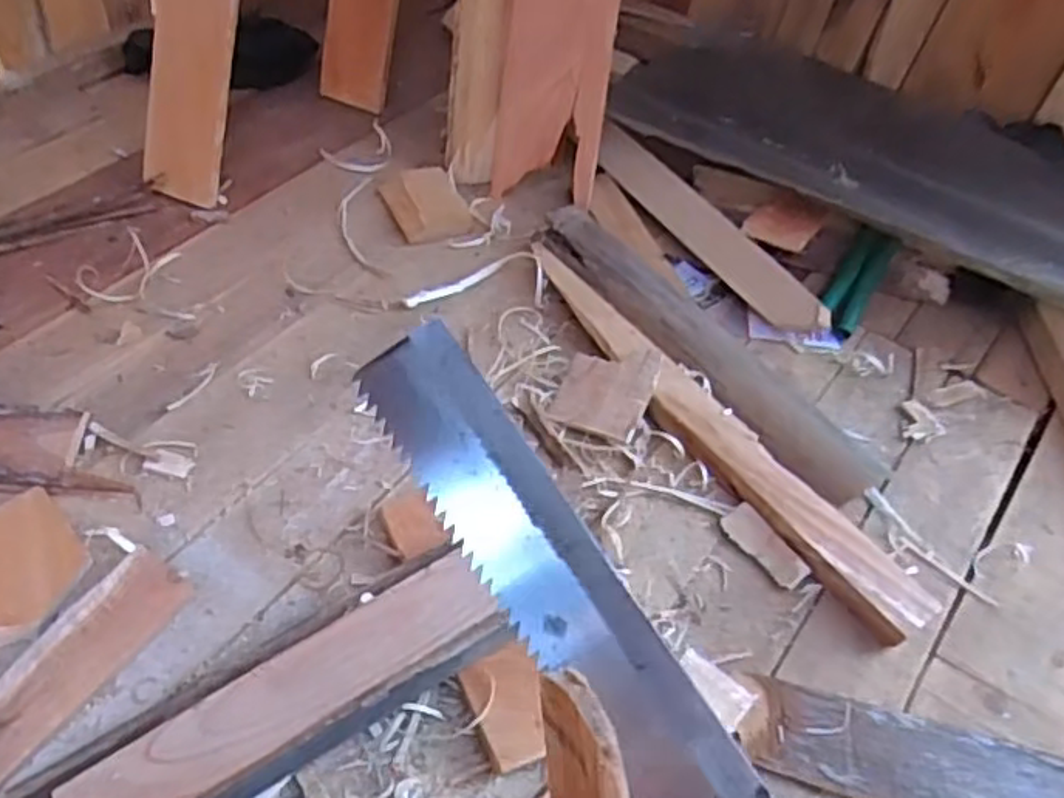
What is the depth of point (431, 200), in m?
1.014
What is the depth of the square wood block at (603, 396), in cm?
83.8
